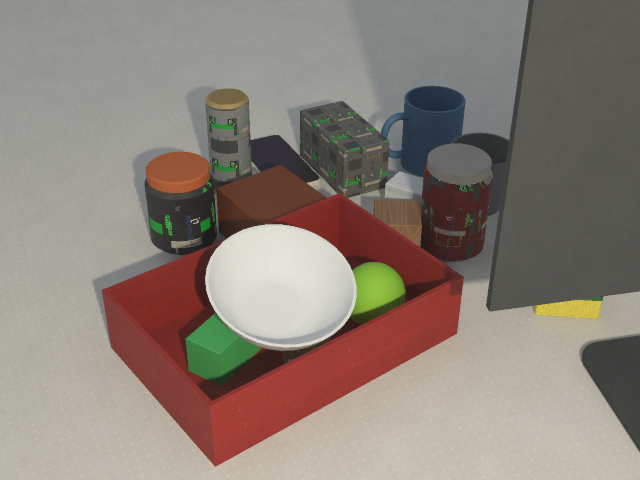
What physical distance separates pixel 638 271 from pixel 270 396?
33.6 cm

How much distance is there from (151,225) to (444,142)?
0.396m

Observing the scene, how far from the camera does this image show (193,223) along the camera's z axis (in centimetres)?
106.3

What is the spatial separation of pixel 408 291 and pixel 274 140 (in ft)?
1.256

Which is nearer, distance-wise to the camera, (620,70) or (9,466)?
(620,70)

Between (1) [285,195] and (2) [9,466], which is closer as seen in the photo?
(2) [9,466]

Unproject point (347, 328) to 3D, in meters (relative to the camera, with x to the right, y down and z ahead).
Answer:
(0.029, 0.093, 0.979)

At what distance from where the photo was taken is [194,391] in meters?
0.802

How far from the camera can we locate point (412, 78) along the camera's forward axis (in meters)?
1.490

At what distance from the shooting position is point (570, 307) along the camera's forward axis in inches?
39.03

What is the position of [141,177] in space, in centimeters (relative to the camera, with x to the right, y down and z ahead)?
(-23.7, -8.3, 123.3)

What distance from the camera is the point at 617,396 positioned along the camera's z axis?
2.916ft

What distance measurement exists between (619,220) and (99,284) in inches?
22.61

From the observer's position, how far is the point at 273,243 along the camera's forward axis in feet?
3.112

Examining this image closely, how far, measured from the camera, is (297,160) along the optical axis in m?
1.257

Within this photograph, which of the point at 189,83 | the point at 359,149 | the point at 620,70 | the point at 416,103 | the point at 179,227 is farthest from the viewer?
the point at 189,83

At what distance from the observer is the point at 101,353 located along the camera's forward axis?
37.35 inches
